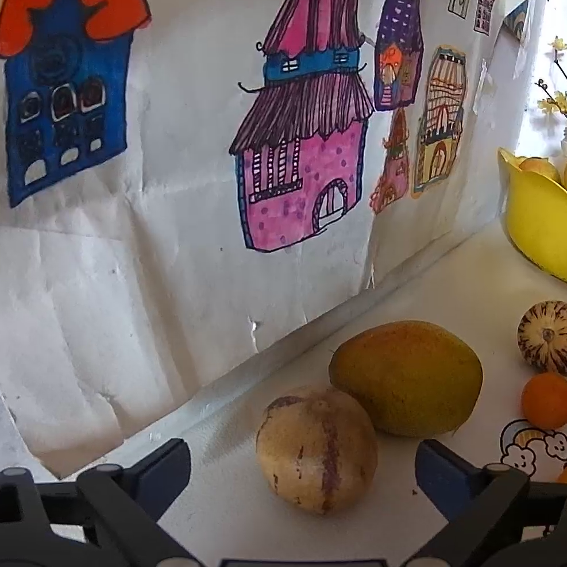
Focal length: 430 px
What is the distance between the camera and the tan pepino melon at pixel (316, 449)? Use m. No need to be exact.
roughly 0.14m
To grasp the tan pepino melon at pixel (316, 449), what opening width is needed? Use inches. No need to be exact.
roughly 2in
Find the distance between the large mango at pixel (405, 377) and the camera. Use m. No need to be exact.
roughly 0.17m
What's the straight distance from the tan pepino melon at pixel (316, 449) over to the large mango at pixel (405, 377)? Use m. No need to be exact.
roughly 0.05m
